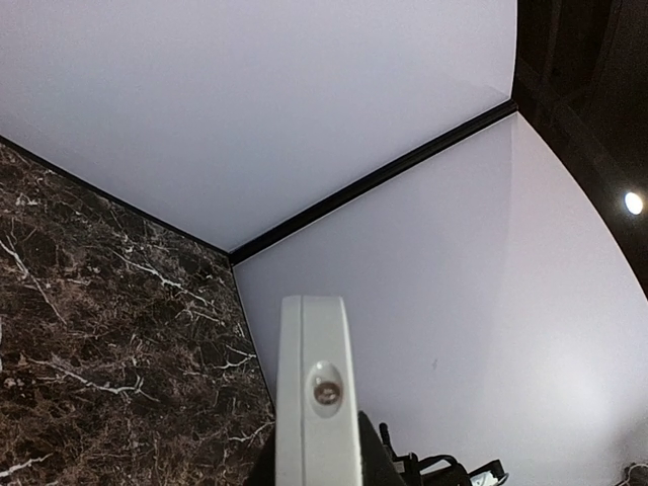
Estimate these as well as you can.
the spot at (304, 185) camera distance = 878 millimetres
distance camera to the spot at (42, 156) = 483 millimetres
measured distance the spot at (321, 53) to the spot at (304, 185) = 378 millimetres
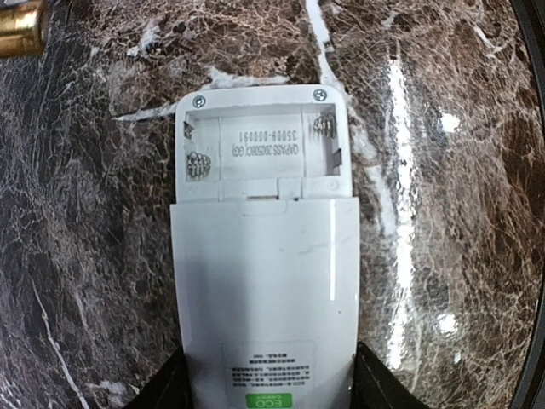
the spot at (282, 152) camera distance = 86 millimetres
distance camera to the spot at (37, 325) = 117 millimetres
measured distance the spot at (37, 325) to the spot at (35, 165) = 87 millimetres
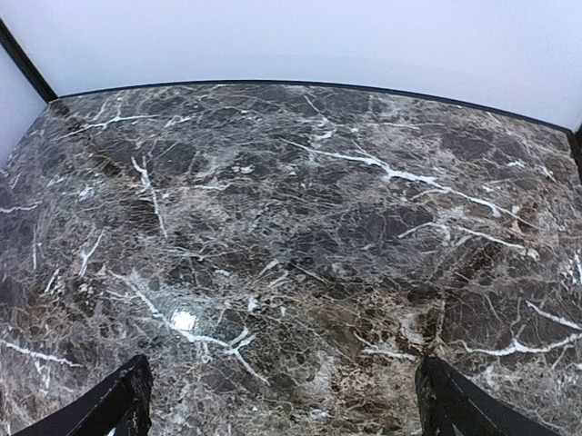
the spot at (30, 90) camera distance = 594 millimetres
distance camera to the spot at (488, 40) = 304 millimetres
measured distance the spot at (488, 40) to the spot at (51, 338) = 690 millimetres
